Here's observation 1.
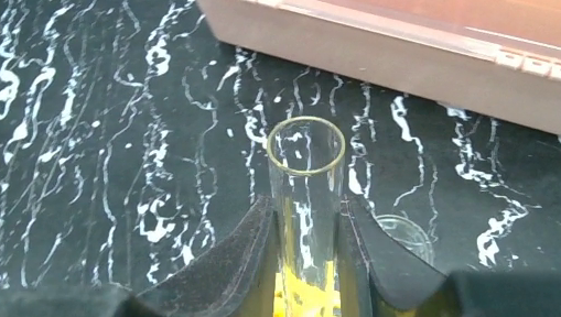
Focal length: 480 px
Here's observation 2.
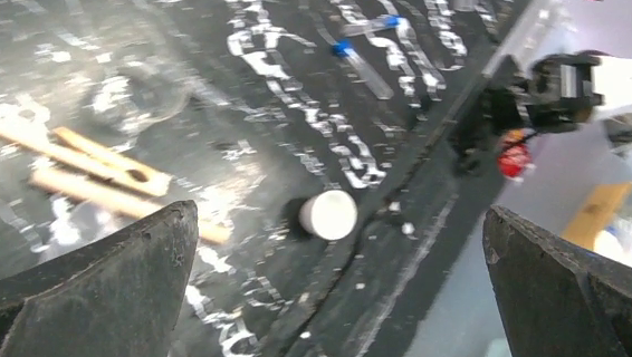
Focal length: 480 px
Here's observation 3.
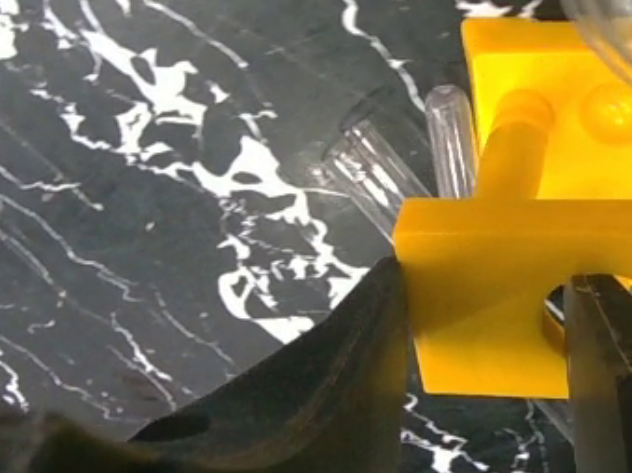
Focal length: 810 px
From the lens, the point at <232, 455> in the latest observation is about 2.7 inches away.
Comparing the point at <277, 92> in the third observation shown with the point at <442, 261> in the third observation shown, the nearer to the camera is the point at <442, 261> in the third observation shown.
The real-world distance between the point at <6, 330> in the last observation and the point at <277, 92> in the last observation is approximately 6.5 inches.
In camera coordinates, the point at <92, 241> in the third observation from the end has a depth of 17.4 inches.
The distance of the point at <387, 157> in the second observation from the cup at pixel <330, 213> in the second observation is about 5.1 inches.
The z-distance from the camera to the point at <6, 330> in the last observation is 13.4 inches.
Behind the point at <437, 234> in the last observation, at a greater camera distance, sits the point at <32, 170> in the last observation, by 5.9 inches.
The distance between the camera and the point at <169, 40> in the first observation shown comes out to 21.7 inches.
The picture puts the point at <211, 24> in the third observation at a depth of 9.1 inches.
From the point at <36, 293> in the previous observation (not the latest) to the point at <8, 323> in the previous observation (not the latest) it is 0.5 inches.
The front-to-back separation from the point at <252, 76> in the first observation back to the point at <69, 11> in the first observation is 3.5 inches.
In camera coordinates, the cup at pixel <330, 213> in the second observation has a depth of 17.6 inches.
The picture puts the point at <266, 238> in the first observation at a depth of 4.7 inches.
